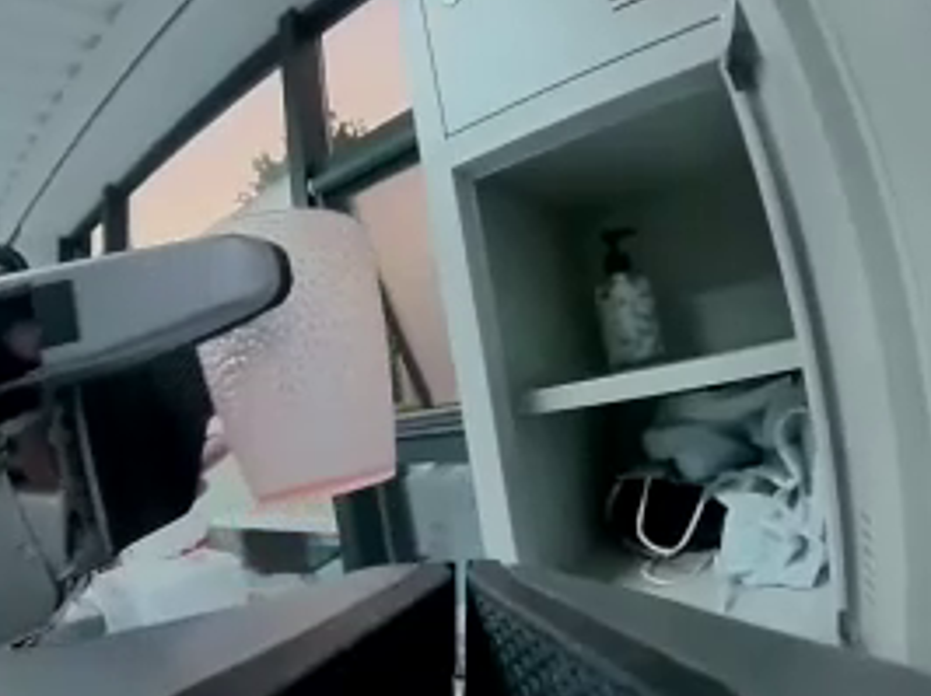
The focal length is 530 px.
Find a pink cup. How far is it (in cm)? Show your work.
Position in the image: (302, 379)
Edges: (275, 210), (313, 494)
Apparent size = √((313 − 275)² + (494 − 210)²) = 287 px
True size ≈ 9.8 cm
Depth = focal length × true size / apparent size = 530 × 9.8 / 287 = 18.1 cm
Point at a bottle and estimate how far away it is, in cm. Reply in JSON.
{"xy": [621, 299], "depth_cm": 61.0}
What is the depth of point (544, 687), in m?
0.075
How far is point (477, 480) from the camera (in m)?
0.440
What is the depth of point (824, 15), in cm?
18.8
